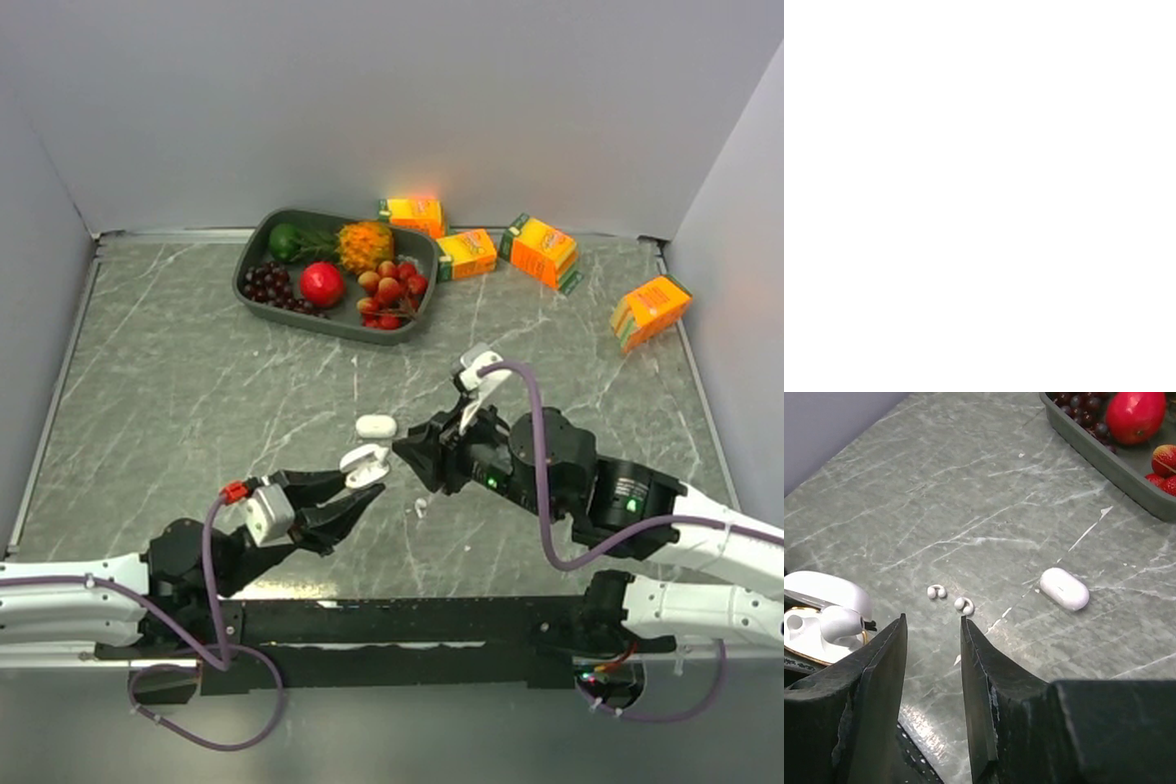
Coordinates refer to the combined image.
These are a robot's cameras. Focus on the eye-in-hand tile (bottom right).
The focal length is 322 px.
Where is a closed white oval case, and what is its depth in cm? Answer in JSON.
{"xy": [1064, 589], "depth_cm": 41.0}
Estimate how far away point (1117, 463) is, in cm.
42.9
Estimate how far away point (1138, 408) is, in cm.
44.8
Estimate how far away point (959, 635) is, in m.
0.443
